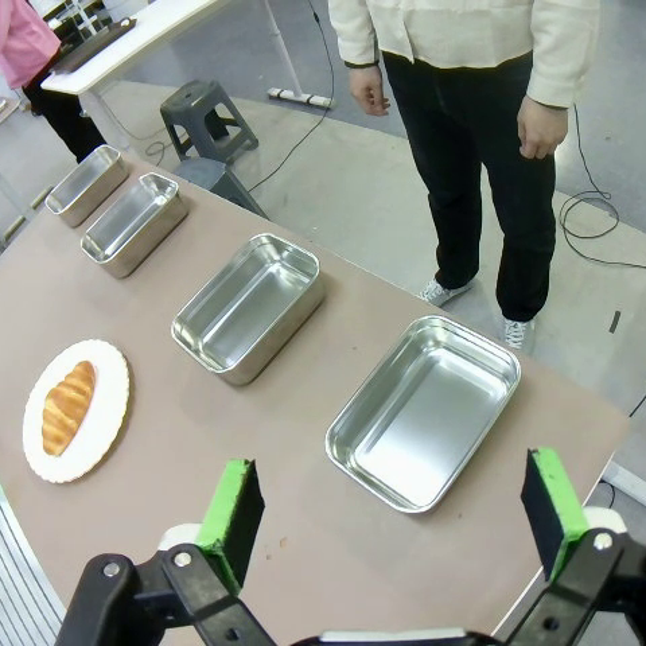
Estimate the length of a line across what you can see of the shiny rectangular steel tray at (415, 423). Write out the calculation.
Real size ≈ 13.2 cm
Opposite edges: (373, 371), (475, 447)
Size in the image = sqrt((475 - 373)^2 + (447 - 371)^2) = 127 px
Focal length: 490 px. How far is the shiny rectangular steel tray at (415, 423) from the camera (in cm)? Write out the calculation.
Depth = focal length * real size / size in the image = 490 * 13.2 / 127 = 50.9 cm
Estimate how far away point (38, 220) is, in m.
0.921
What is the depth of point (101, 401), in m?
0.599
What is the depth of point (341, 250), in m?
1.894
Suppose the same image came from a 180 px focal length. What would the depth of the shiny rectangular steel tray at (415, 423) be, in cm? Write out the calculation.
Depth = focal length * real size / size in the image = 180 * 13.2 / 127 = 18.7 cm
